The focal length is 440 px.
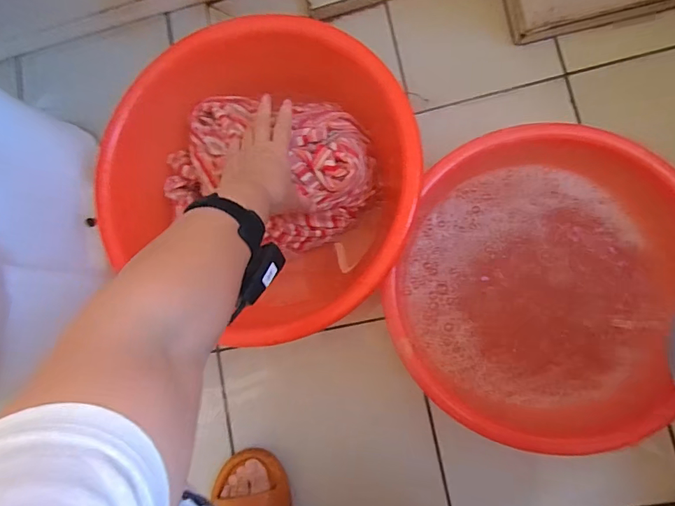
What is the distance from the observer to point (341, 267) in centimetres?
81.4

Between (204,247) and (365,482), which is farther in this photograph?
(365,482)

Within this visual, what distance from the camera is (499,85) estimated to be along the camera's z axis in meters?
0.675

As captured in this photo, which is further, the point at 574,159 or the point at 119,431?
the point at 574,159

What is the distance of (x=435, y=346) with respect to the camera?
0.588 meters

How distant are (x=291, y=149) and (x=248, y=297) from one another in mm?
233

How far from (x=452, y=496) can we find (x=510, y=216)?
1.327ft

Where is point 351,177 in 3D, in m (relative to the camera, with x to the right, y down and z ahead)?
(0.019, -0.100, 0.580)

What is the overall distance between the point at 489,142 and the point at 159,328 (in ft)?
1.413

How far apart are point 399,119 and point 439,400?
0.342 meters

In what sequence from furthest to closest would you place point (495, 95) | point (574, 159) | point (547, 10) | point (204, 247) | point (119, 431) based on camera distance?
point (495, 95)
point (547, 10)
point (574, 159)
point (204, 247)
point (119, 431)

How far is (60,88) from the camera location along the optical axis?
0.801 metres

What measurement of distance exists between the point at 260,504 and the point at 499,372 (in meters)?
0.384

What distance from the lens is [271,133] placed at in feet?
1.731

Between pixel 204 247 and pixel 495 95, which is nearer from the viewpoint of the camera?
pixel 204 247

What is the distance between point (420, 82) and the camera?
702 mm

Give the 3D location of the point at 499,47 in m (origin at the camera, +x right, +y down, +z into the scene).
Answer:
(0.254, -0.322, 0.683)

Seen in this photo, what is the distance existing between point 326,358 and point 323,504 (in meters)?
0.230

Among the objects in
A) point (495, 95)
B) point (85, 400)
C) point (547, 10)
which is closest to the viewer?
point (85, 400)

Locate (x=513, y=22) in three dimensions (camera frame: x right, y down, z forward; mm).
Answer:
(267, -349, 663)

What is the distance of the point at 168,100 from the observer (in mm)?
631

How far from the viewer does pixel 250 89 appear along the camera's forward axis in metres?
0.674

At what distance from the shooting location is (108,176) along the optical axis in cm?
59.8
